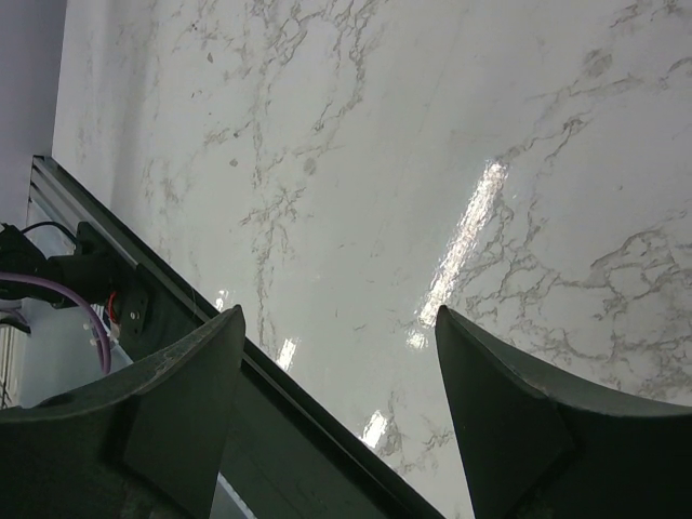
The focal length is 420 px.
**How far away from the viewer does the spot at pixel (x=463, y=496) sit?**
approximately 26.9 centimetres

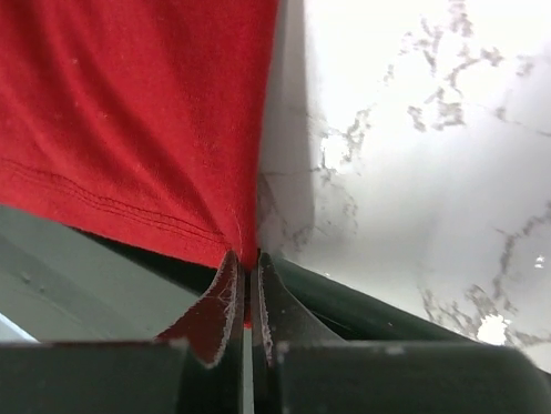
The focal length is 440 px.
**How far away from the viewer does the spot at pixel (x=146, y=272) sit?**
approximately 19.2 centimetres

